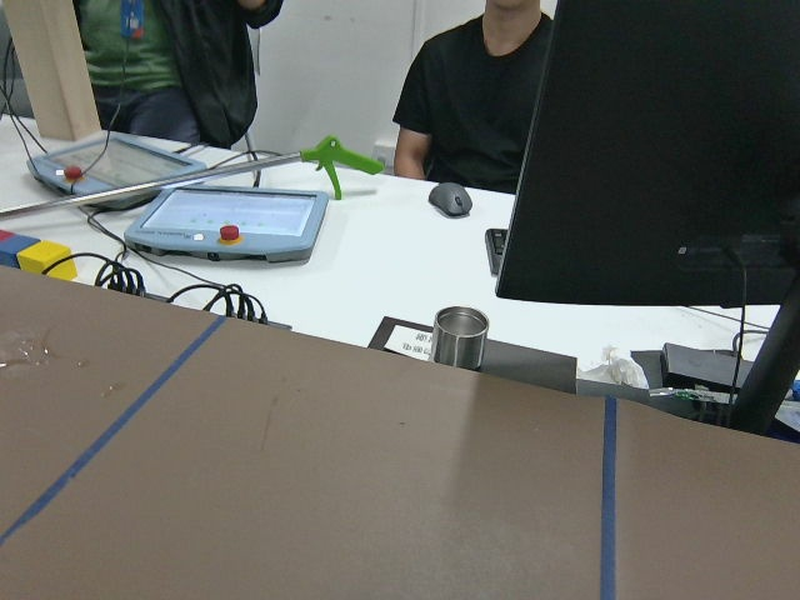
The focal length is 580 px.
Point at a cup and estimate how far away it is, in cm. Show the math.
Position in the image: (459, 325)
Edge pixels: (432, 331), (485, 341)
Apparent size = √((485 − 432)² + (341 − 331)²) = 54 px
Actual size ≈ 5.4 cm
Depth = focal length × actual size / apparent size = 580 × 5.4 / 54 = 58.0 cm
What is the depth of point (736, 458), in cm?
48.6
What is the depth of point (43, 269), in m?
0.79
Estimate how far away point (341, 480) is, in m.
0.45
